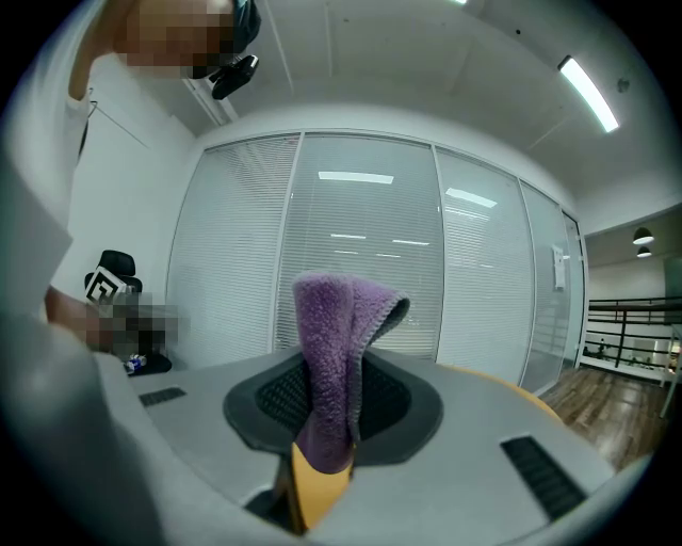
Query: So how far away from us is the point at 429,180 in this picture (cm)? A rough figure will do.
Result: 103 centimetres
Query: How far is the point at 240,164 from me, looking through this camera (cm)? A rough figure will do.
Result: 110 centimetres
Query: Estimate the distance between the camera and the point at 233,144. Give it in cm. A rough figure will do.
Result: 112 centimetres
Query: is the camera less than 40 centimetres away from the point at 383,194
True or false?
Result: false
